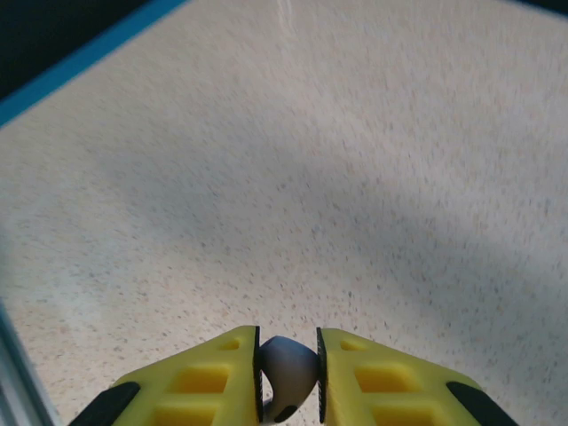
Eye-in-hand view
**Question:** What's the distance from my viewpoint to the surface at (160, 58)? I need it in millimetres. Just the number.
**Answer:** 525

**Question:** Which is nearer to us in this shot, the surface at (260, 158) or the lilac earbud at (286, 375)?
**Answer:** lilac earbud at (286, 375)

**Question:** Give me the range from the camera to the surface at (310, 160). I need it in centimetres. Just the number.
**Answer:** 39.0

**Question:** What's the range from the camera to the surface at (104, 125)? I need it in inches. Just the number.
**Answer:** 18.6

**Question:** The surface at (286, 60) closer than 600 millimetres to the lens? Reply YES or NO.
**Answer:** YES

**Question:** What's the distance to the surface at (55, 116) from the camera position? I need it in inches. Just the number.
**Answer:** 19.6

